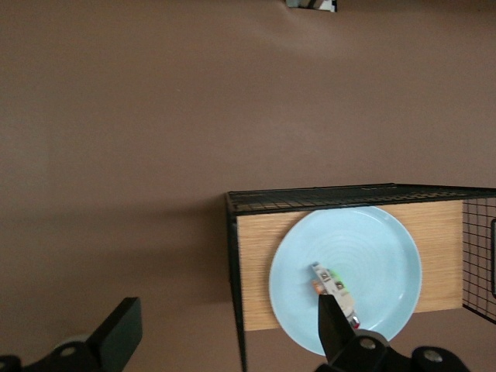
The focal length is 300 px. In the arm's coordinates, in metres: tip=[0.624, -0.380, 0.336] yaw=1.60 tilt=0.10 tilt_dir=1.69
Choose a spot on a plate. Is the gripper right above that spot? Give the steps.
Plate: at (360, 243)
Where the gripper would land: (223, 210)
Offset right in the picture ≈ 0.161 m
Offset up in the picture ≈ -0.022 m
Picture right, in the arm's axes = (cos(yaw), sin(yaw)) = (cos(1.60), sin(1.60)) = (-0.029, 1.000)
Picture up, in the arm's axes = (-sin(yaw), cos(yaw)) = (-1.000, -0.029)
Move = offset right × picture right + offset up × picture up = 0.161 × (-0.029, 1.000) + (-0.022) × (-1.000, -0.029) = (0.017, 0.162) m
Goal = tip + move = (0.624, -0.380) + (0.017, 0.162) = (0.641, -0.218) m
Distance to move = √(0.017² + 0.162²) = 0.163 m
Lined up (within 0.02 m)? 0.163 ≥ 0.02, so no
